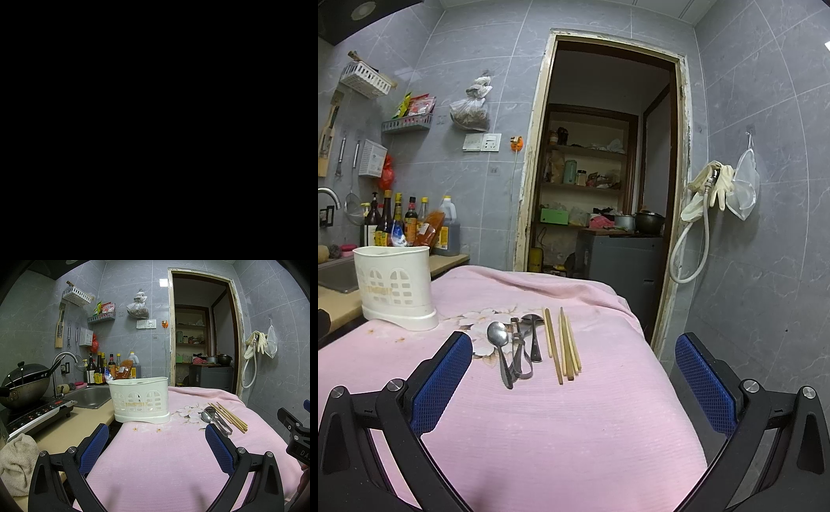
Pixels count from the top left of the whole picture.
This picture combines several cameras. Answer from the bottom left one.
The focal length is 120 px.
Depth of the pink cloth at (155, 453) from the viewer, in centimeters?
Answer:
21.5 centimeters.
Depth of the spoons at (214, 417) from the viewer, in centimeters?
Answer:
35.4 centimeters.
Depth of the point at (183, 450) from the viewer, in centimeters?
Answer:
21.9 centimeters.
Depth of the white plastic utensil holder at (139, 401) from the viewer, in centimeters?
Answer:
32.9 centimeters.
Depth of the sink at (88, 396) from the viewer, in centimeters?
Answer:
78.9 centimeters.
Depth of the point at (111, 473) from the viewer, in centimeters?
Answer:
15.9 centimeters.
